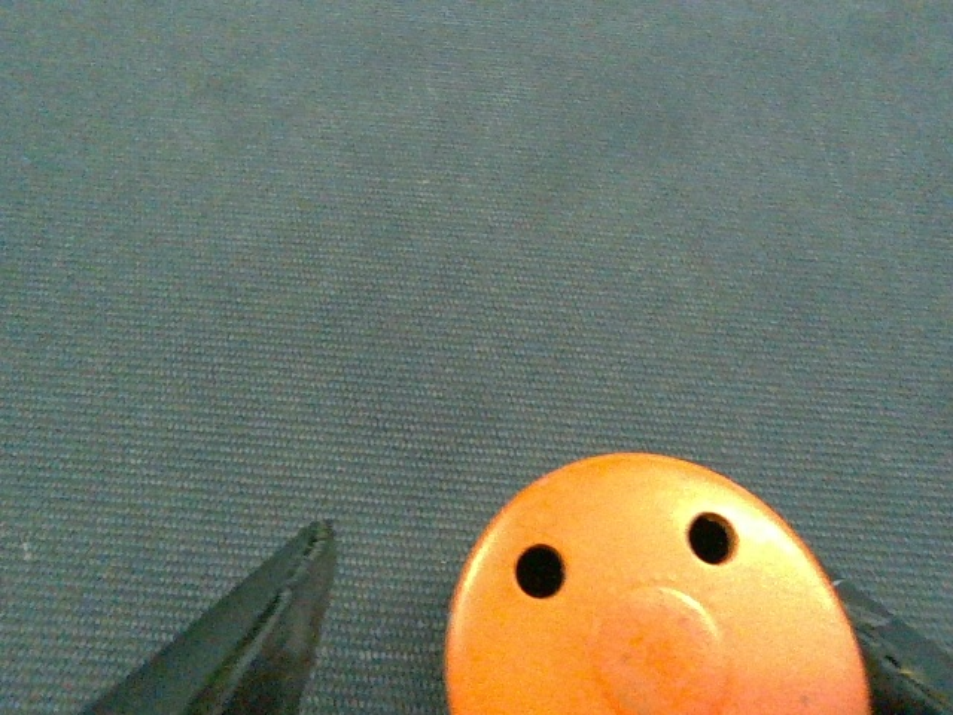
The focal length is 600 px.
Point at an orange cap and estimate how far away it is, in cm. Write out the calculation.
Location: (636, 587)
Edges: (459, 584), (830, 584)
Size in pixels = 830 - 459 = 371 px
Actual size ≈ 4.5 cm
Distance = focal length * actual size / size in pixels = 600 * 4.5 / 371 = 7.3 cm
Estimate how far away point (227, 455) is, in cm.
14.3
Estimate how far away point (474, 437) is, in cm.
14.6
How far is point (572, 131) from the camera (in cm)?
19.7
